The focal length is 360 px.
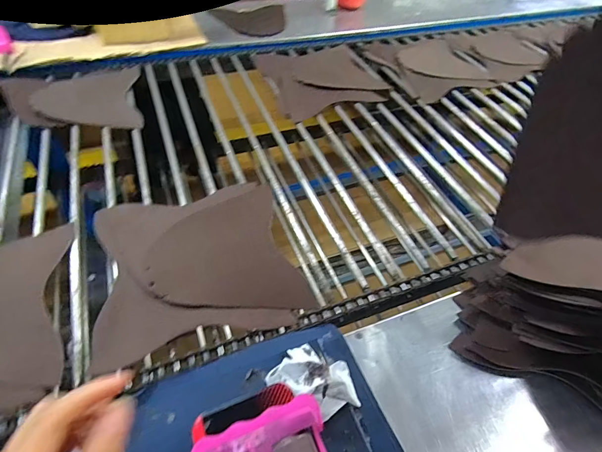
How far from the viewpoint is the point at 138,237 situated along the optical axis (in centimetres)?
57.7

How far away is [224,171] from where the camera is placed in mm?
705

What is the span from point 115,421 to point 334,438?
26.9 centimetres

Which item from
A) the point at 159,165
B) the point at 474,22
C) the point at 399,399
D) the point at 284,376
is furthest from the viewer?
the point at 474,22

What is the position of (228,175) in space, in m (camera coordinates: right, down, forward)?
(-0.139, -0.098, 0.697)

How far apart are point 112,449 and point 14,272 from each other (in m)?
0.537

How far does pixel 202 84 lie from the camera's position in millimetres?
909

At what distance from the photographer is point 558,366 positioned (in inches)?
17.69

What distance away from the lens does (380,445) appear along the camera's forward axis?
0.401m

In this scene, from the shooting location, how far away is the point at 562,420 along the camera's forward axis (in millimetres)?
433

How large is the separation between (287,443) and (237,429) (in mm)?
42

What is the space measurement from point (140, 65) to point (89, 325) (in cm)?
71.0

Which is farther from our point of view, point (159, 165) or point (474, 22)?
point (474, 22)

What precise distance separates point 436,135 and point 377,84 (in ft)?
0.754

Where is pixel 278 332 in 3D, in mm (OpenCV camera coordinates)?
(-31, 148, 504)

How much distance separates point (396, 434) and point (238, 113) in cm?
70.0

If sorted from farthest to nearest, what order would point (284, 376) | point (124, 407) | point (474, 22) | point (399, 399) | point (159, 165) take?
1. point (474, 22)
2. point (159, 165)
3. point (399, 399)
4. point (284, 376)
5. point (124, 407)

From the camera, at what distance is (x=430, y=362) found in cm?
47.1

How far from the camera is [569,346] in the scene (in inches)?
17.33

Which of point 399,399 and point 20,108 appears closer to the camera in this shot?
point 399,399

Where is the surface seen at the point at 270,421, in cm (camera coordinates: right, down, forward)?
(-2.5, 15.8, 29.5)

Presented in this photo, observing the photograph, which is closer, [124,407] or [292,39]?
[124,407]

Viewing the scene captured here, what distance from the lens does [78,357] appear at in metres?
0.464
